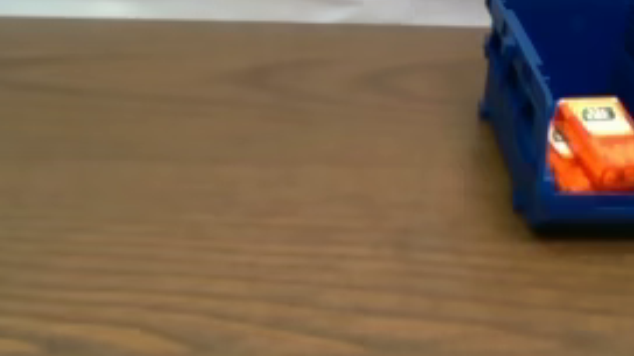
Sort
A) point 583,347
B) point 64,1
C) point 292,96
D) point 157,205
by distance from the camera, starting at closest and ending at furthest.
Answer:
point 583,347
point 157,205
point 292,96
point 64,1

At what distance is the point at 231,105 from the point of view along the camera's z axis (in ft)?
1.639

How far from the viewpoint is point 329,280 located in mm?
360

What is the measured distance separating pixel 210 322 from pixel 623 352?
180mm

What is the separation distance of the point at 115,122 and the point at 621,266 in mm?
308

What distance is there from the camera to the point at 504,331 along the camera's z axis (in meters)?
0.333

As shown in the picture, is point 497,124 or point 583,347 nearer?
point 583,347

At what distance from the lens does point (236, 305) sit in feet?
1.136

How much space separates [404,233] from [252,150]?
0.379 ft

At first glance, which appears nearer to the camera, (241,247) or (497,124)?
(241,247)

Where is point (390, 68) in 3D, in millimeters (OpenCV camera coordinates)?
(54, -80, 547)

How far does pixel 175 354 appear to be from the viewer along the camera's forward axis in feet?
1.056

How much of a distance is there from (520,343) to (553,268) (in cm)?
5.6

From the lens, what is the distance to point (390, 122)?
0.485 meters

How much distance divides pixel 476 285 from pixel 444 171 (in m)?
0.098

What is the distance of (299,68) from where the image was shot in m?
0.544

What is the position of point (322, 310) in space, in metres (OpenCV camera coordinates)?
(0.003, 0.060, 0.344)

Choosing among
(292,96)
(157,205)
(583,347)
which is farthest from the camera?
(292,96)

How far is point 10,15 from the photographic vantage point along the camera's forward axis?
61.6 centimetres

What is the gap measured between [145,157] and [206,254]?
99 mm

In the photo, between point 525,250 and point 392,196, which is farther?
point 392,196

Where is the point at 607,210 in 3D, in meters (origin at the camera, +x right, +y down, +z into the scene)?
(0.142, 0.016, 0.364)

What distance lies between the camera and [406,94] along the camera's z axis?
516 millimetres
